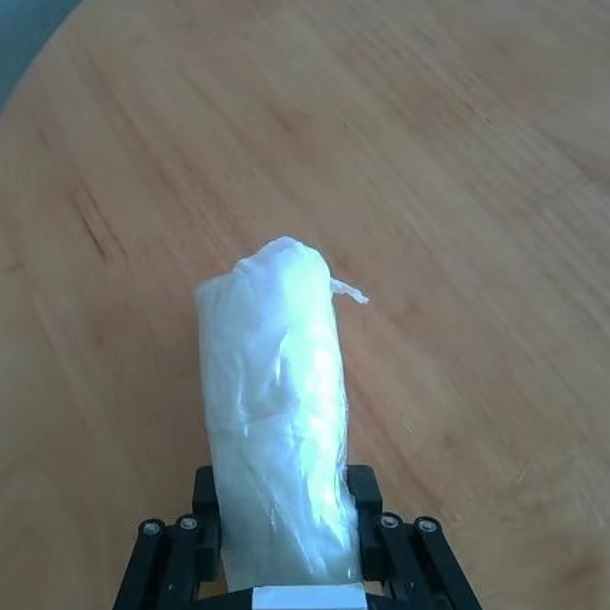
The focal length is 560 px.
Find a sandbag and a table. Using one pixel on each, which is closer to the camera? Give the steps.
Sandbag: at (279, 394), depth ≈ 15.5 cm
Table: at (514, 195), depth ≈ 23.2 cm
Comparison: 15.5 < 23.2
Closer to the camera: sandbag
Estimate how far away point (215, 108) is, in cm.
26.8
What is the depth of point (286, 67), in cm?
27.5
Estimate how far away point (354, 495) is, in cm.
15.4
